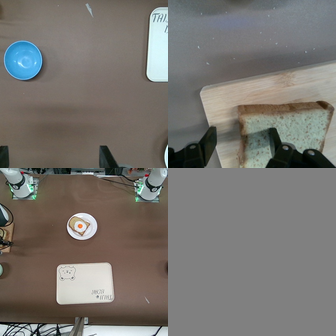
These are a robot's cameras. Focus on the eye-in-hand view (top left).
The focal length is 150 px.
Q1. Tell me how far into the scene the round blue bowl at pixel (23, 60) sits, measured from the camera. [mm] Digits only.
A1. 574

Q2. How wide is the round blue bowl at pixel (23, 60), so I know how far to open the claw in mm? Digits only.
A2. 133

